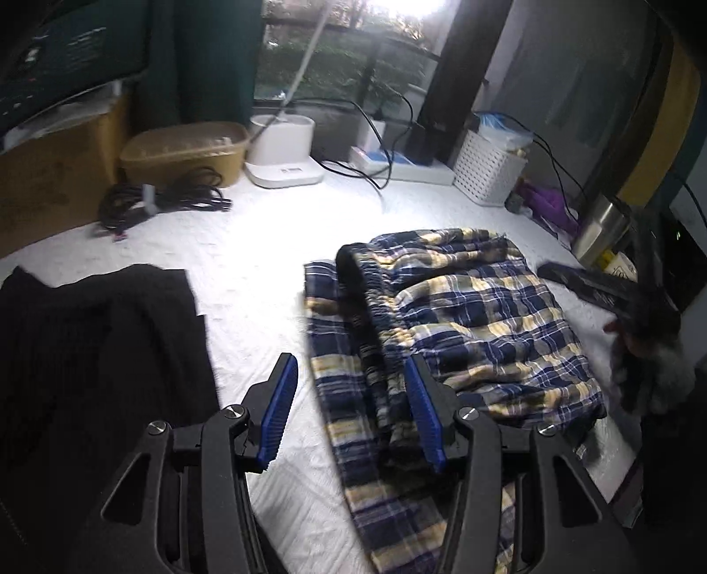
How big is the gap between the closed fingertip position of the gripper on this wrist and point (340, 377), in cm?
4.0

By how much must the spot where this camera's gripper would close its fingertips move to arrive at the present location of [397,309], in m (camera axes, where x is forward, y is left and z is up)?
(0.030, -0.027, 0.025)

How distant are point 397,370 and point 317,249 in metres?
0.16

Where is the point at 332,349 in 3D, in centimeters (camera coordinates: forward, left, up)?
(17.7, 1.3, -3.8)

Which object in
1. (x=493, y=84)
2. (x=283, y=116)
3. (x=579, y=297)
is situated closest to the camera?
(x=579, y=297)

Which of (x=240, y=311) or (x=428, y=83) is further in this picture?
(x=428, y=83)

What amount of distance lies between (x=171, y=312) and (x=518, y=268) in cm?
31.1

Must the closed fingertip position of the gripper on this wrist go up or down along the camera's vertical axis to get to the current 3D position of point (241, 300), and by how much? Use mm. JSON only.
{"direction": "up", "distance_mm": 29}

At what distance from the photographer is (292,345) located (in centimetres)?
18.5

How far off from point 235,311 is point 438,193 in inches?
14.74

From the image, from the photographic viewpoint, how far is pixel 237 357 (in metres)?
0.17

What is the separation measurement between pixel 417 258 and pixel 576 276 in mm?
174

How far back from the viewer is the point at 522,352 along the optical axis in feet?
0.55

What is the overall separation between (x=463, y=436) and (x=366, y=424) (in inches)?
3.61

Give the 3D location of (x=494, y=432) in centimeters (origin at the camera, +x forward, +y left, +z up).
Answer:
(6.4, -4.2, -4.1)

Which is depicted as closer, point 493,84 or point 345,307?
point 345,307

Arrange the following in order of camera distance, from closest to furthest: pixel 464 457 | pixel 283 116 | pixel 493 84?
1. pixel 464 457
2. pixel 283 116
3. pixel 493 84

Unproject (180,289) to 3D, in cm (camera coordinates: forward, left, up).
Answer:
(17.8, 13.0, 0.3)

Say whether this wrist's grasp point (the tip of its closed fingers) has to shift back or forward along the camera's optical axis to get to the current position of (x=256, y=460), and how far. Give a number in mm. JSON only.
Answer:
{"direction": "back", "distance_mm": 67}

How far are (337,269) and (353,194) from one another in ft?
0.62

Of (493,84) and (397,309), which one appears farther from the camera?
(493,84)

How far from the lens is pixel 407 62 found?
0.35m

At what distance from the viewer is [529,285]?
0.759 ft

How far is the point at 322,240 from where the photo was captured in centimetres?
26.6

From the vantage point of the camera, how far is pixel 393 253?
178 millimetres

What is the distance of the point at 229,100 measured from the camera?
27.2cm

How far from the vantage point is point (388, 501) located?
12.0cm
